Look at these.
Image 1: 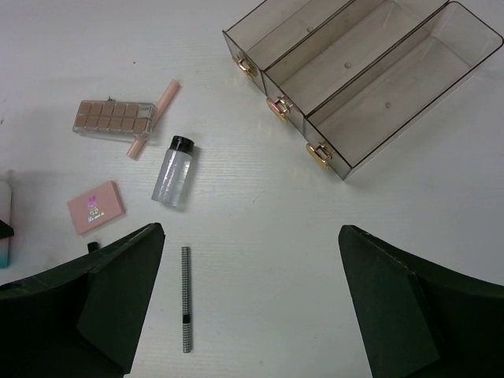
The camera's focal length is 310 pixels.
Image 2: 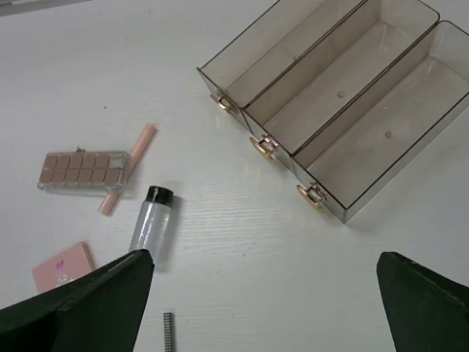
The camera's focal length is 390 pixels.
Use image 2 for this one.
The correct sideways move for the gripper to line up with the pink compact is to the left.
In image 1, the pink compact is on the left.
